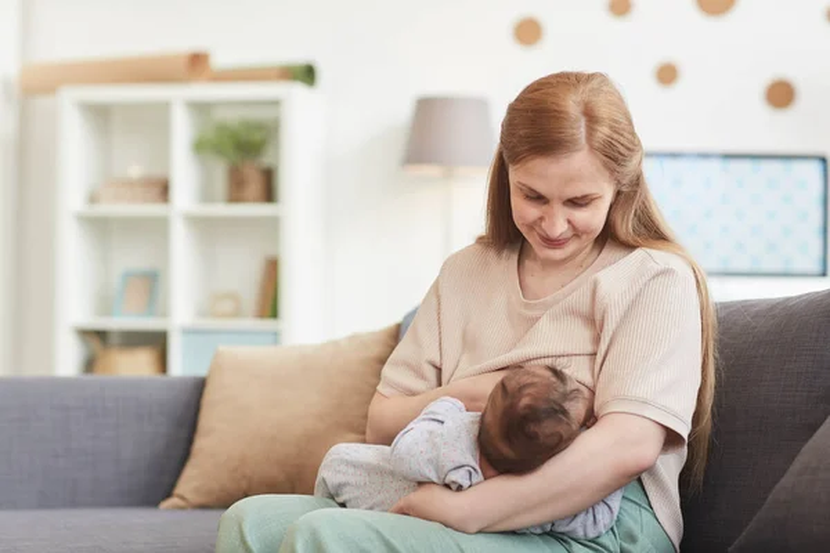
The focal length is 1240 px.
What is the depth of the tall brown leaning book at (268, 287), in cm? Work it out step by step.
Opposite edges: (268, 257), (267, 318)
True span ≈ 23.6 cm
Apparent span = sqrt((268 - 267)^2 + (318 - 257)^2) = 61 px
Depth = focal length * true span / apparent span = 1240 * 23.6 / 61 = 479.7 cm
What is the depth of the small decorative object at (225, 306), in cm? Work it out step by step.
Opposite edges: (208, 304), (241, 304)
True span ≈ 12.8 cm
Apparent span = 241 - 208 = 33 px
Depth = focal length * true span / apparent span = 1240 * 12.8 / 33 = 481.0 cm
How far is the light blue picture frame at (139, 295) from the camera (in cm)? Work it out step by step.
Opposite edges: (137, 269), (137, 316)
True span ≈ 18.6 cm
Apparent span = 316 - 269 = 47 px
Depth = focal length * true span / apparent span = 1240 * 18.6 / 47 = 490.7 cm
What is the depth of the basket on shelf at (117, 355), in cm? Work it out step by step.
Opposite edges: (90, 352), (165, 355)
True span ≈ 28.8 cm
Apparent span = sqrt((165 - 90)^2 + (355 - 352)^2) = 75 px
Depth = focal length * true span / apparent span = 1240 * 28.8 / 75 = 476.2 cm
